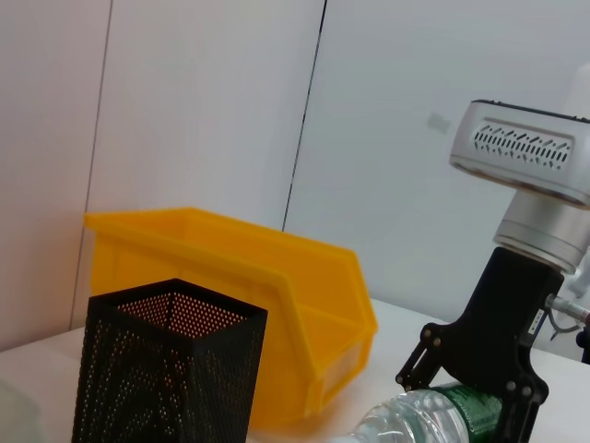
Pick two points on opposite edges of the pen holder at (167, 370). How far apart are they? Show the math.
Actual size ≈ 9.5 cm
Edge pixels: (82, 356), (257, 376)
Apparent size = √((257 - 82)² + (376 - 356)²) = 176 px
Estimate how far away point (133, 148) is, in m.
0.542
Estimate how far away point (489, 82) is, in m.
0.737
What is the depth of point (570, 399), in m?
0.566
